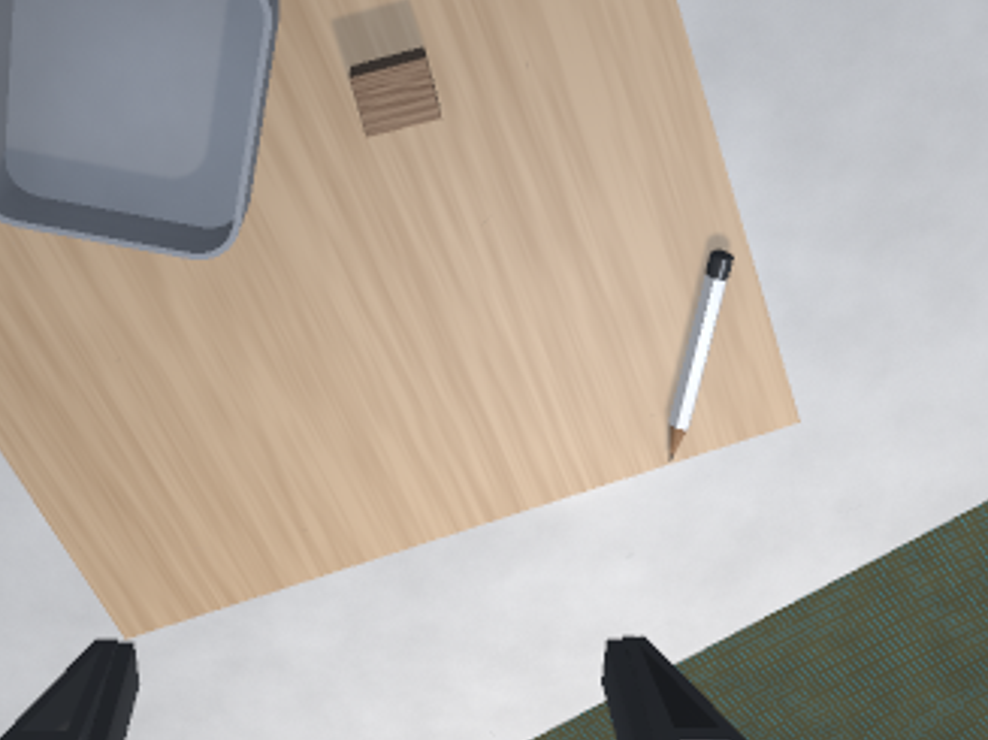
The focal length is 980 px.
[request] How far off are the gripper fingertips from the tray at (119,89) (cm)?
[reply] about 32.3 centimeters
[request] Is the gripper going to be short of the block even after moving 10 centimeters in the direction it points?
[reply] yes
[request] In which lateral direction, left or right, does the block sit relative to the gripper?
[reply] right
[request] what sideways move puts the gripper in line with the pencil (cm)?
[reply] 14.9 centimeters to the right
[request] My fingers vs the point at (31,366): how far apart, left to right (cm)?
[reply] 16.0 centimeters to the left
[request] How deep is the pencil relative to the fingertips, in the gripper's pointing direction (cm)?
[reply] about 29.3 centimeters
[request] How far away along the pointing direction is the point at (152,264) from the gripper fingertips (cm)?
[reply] about 30.8 centimeters
